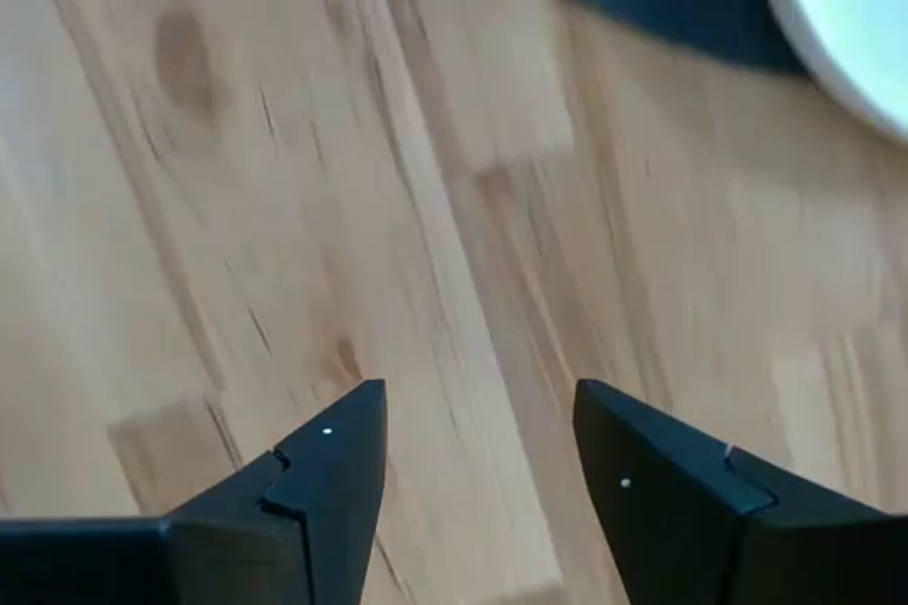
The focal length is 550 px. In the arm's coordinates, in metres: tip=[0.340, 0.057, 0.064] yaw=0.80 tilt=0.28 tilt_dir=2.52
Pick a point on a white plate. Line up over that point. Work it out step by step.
White plate: at (881, 48)
Going straight down, the gripper lands at: (481, 344)
Gap right in the image ≈ 0.116 m
Gap up in the image ≈ 0.090 m
Image right, in the arm's axes = (cos(yaw), sin(yaw)) = (cos(0.80), sin(0.80)) = (0.697, 0.717)
Image up, in the arm's axes = (-sin(yaw), cos(yaw)) = (-0.717, 0.697)
Move = gap right × image right + gap up × image up = 0.116 × (0.697, 0.717) + 0.090 × (-0.717, 0.697) = (0.016, 0.146) m
Goal = tip + move = (0.340, 0.057) + (0.016, 0.146) = (0.356, 0.203) m
Length of the move = √(0.016² + 0.146²) = 0.147 m
Already lined up (within 0.02 m)? 0.147 ≥ 0.02, so no
